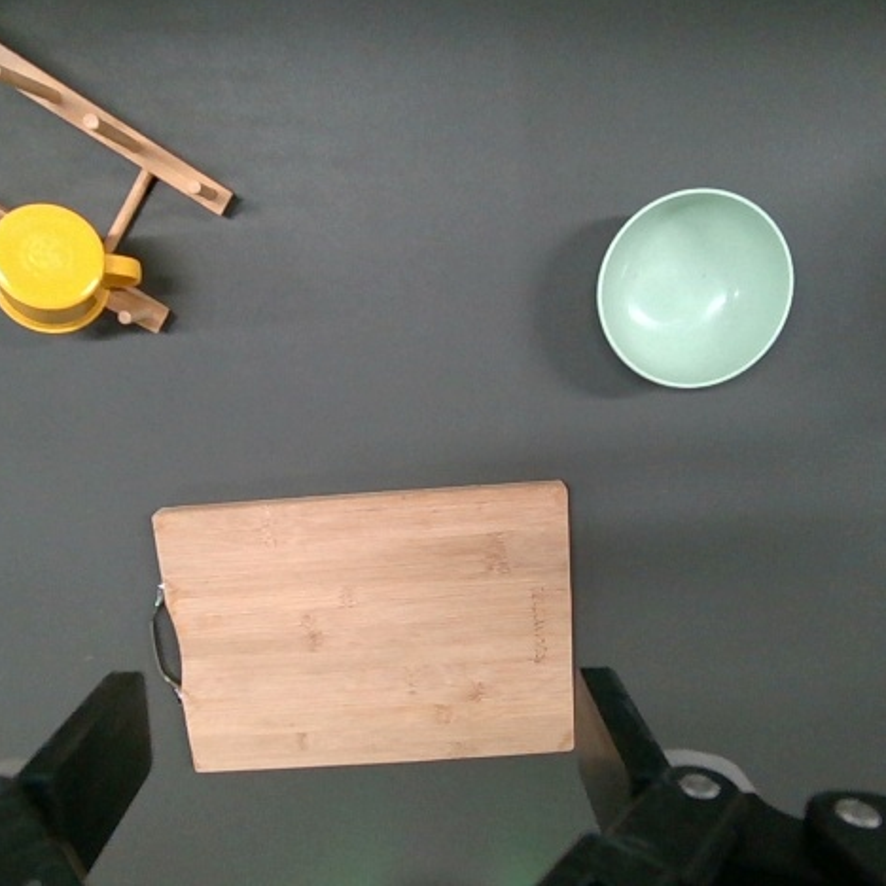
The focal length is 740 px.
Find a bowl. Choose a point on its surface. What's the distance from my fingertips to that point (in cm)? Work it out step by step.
Where the fingertips would meet: pixel (364, 717), depth ≈ 16.4 cm
Bowl: pixel (695, 284), depth ≈ 54.3 cm
Ahead = object depth − fingertip depth = 54.3 − 16.4 = 37.9 cm
Right of the fingertips ≈ 22.2 cm
Down from the fingertips ≈ -17.7 cm
Straight-line distance = √(ahead² + right² + down²) = √(37.9² + 22.2² + (-17.7)²) = 47.4 cm
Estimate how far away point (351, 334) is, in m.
0.565
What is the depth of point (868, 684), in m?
0.624
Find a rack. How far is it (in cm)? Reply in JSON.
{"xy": [10, 129], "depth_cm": 53.3}
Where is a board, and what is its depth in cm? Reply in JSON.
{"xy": [368, 620], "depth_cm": 60.1}
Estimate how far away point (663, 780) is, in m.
0.107
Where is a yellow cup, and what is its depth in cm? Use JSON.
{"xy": [57, 267], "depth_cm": 45.4}
